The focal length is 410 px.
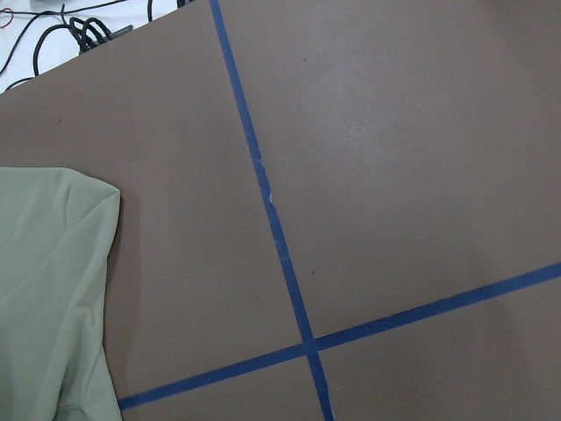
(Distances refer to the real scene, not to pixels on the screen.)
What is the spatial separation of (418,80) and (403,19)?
0.070 meters

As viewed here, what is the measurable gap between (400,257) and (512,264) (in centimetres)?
8.4

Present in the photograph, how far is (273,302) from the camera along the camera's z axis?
35.4 cm

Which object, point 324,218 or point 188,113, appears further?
point 188,113

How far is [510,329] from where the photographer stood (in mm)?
303

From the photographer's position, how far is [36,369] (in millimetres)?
391

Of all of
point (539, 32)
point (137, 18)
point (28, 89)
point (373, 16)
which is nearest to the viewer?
point (539, 32)

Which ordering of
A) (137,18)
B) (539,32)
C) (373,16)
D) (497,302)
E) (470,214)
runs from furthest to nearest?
1. (137,18)
2. (373,16)
3. (539,32)
4. (470,214)
5. (497,302)

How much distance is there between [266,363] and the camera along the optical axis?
1.121 feet

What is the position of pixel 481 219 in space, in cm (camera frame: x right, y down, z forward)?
(16.2, 0.9, 32.9)

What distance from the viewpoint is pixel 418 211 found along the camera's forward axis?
34.3 centimetres

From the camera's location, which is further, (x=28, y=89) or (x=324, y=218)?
(x=28, y=89)

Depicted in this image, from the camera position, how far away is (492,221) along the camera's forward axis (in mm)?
326

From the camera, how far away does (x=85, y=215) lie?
42.1cm

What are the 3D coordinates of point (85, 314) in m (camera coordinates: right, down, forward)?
(-0.181, 0.097, 0.373)

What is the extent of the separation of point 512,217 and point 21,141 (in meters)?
0.528

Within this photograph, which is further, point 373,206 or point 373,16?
point 373,16

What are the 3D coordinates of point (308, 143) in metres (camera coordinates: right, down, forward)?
(0.026, -0.063, 0.386)

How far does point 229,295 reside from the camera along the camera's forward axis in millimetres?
366

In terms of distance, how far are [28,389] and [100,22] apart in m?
0.460

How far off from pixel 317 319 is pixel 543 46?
30.9 cm

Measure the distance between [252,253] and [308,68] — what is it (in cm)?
19.4

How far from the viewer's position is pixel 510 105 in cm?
34.7
